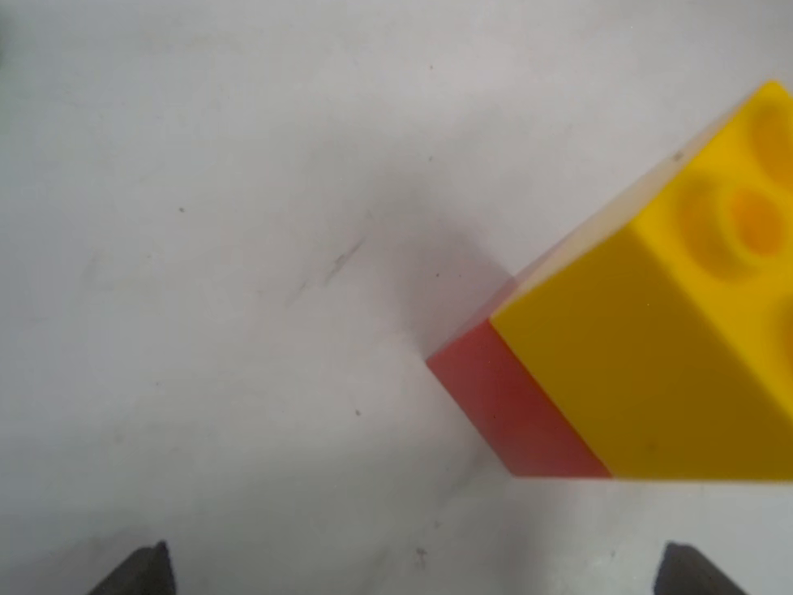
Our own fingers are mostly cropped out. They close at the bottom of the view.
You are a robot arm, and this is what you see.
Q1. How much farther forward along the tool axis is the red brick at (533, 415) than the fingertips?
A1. It's 1.0 centimeters.

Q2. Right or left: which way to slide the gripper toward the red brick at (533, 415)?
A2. The red brick at (533, 415)? right.

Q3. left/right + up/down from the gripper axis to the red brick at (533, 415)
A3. It's 1.9 centimeters right and 2.6 centimeters up in the gripper's frame.

